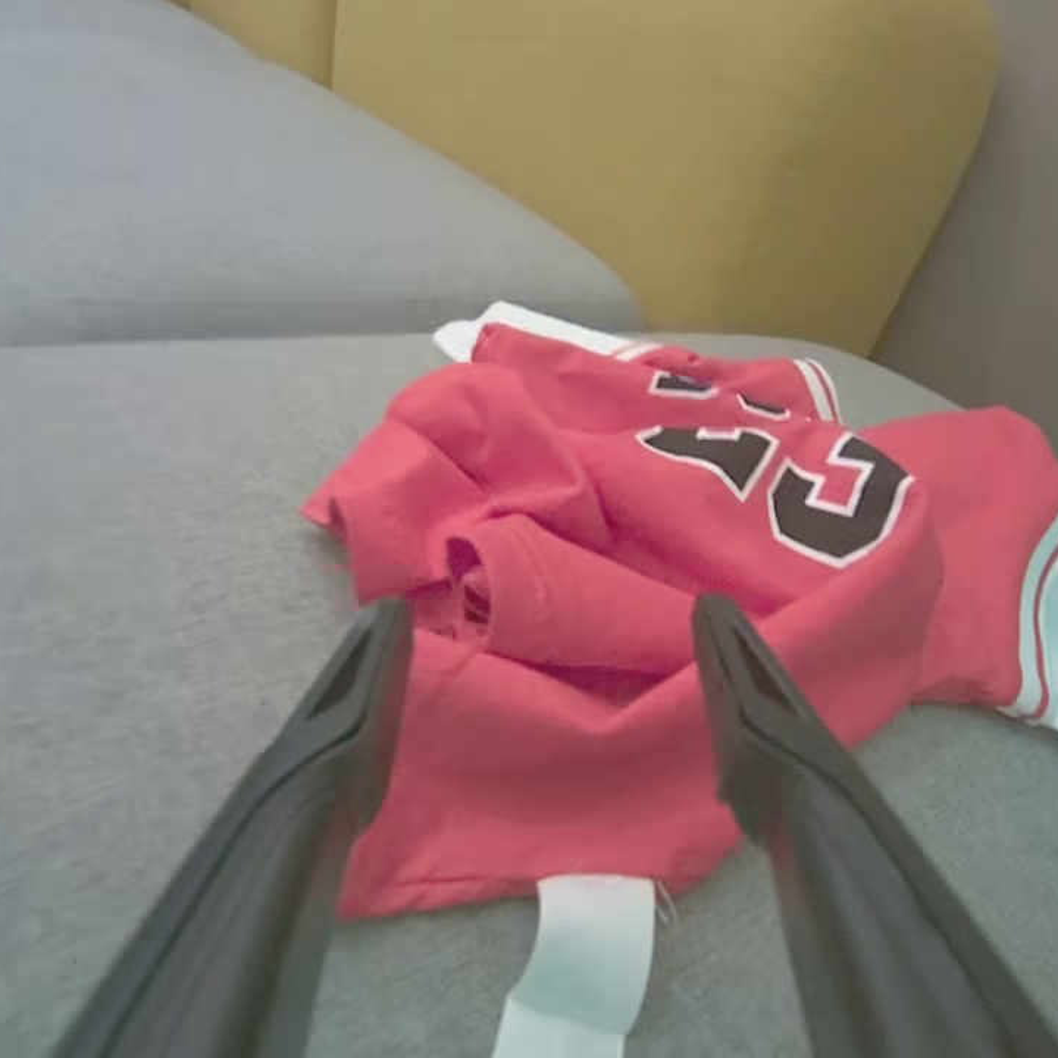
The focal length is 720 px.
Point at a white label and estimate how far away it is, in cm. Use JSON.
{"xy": [582, 955], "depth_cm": 14.2}
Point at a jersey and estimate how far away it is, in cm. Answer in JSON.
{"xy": [664, 589], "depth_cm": 18.7}
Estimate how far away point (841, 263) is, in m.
0.73
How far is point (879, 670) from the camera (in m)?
0.20
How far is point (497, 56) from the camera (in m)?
0.91
